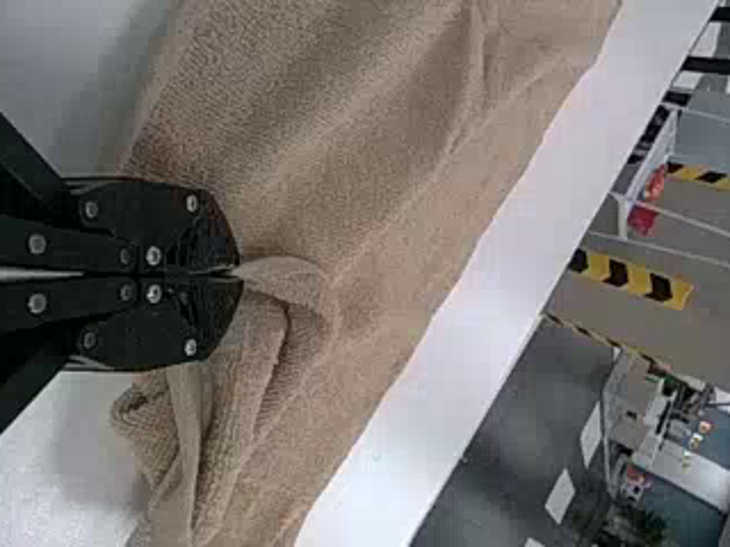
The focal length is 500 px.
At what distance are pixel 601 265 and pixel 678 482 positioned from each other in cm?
1249.6

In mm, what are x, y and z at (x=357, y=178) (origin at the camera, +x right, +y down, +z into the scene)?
(-4, -52, 275)

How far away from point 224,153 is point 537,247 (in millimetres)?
369

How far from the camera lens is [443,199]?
13.81 inches

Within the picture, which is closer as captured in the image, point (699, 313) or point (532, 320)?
point (532, 320)

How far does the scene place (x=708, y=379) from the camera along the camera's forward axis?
7.791 feet

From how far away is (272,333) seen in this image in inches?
10.39

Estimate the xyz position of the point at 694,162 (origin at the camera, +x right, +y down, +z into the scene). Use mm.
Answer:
(1612, -542, 2275)

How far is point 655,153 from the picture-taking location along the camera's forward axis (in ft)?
6.680

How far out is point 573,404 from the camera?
16.517ft

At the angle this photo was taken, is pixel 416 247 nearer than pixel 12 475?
No

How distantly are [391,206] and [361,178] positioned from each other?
0.075ft

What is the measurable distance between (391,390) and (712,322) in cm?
214.1

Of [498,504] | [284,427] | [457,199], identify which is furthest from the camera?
[498,504]

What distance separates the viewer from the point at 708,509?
1120.5 centimetres

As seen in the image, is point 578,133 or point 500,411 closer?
point 578,133

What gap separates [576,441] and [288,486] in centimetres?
640.2

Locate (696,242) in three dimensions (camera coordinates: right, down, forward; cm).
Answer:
(146.8, -13.6, 205.9)

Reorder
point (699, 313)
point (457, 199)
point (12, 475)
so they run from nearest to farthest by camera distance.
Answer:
point (12, 475), point (457, 199), point (699, 313)

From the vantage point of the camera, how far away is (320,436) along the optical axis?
1.098 feet

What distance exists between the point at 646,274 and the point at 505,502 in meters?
2.966

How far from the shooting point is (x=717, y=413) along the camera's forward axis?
36.146 ft

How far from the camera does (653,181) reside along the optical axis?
6.705 feet
